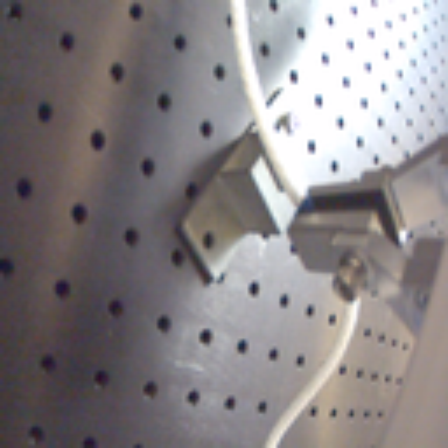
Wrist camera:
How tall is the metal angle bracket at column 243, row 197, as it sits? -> ~2.8 cm
